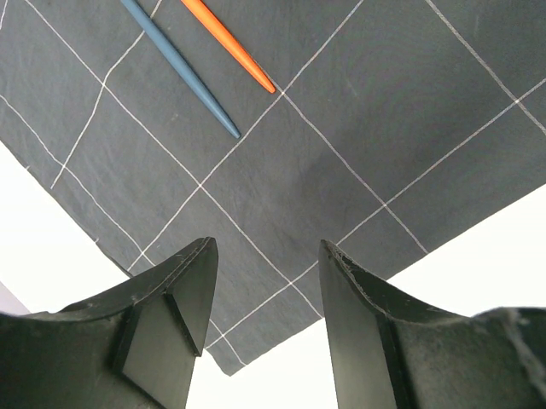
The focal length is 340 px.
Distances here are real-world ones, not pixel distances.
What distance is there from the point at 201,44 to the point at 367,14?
10.2cm

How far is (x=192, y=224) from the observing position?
0.830ft

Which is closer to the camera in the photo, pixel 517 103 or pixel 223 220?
pixel 517 103

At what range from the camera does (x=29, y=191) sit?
30.2 cm

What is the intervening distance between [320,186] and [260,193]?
0.04 metres

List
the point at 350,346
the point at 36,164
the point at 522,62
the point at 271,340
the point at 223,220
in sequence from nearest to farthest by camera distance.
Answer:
1. the point at 350,346
2. the point at 522,62
3. the point at 223,220
4. the point at 271,340
5. the point at 36,164

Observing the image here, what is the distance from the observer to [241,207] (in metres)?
0.24

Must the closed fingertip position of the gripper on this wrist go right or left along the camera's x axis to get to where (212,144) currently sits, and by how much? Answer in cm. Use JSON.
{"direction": "left", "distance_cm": 3.9}

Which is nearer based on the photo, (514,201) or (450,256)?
(514,201)

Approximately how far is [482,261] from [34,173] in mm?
356

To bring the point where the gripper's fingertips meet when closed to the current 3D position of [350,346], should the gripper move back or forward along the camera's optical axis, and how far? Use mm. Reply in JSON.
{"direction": "back", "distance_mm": 71}

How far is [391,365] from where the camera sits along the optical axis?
5.4 centimetres

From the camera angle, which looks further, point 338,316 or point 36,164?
point 36,164

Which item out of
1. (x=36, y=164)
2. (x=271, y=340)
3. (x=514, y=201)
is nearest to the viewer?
(x=514, y=201)

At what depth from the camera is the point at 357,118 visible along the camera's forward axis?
19.6 centimetres

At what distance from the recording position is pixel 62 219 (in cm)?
29.9

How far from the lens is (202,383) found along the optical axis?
1.016 feet

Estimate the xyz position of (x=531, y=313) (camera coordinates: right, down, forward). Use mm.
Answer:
(25, 11, 33)

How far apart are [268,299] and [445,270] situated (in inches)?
4.94

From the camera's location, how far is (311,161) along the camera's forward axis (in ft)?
0.70

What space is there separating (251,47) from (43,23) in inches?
6.34

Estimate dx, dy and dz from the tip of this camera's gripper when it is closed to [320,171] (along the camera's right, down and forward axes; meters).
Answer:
(0.032, -0.039, 0.063)

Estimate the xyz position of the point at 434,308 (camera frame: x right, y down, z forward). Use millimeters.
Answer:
(35, 22, 73)

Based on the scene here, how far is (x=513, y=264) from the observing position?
0.20 metres

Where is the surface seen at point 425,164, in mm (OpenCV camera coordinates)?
(86, -25, 193)

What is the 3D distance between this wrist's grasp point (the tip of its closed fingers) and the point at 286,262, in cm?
9.4

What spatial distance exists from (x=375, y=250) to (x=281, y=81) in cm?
12.3
